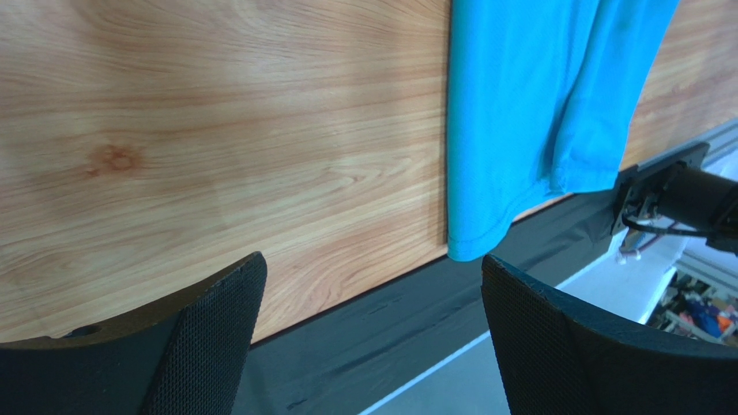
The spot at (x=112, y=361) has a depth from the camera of 6.1 cm.
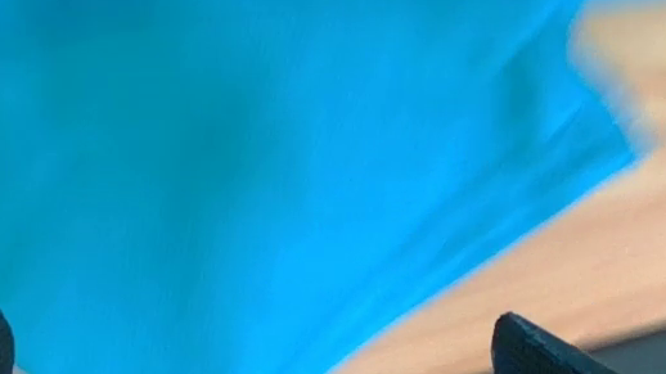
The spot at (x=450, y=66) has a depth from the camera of 20.1 cm.
